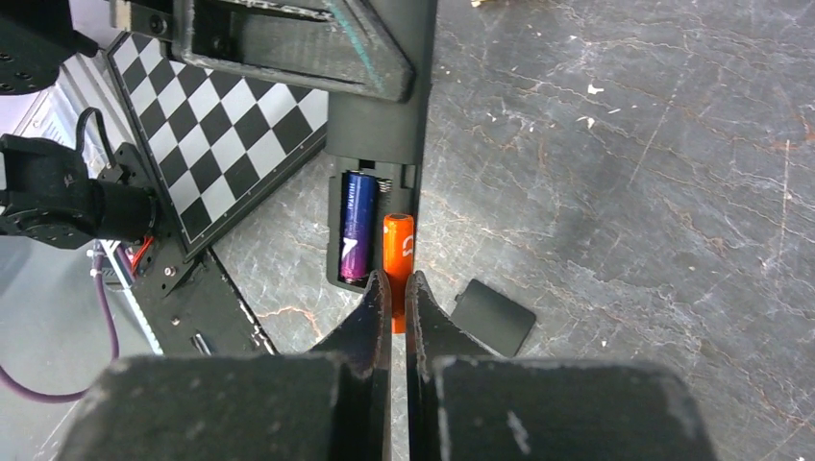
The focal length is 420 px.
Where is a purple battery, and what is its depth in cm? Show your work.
Pixel: (360, 191)
Edge pixels: (352, 283), (362, 175)
Apparent size = sqrt((362 - 352)^2 + (283 - 175)^2) = 108 px
Real size ≈ 4.4 cm
Distance from the camera = focal length * real size / apparent size = 420 * 4.4 / 108 = 17.1 cm
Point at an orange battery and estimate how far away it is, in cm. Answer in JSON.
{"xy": [397, 230], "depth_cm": 13.7}
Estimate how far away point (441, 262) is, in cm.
33.8
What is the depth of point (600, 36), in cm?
30.9
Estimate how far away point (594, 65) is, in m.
0.308
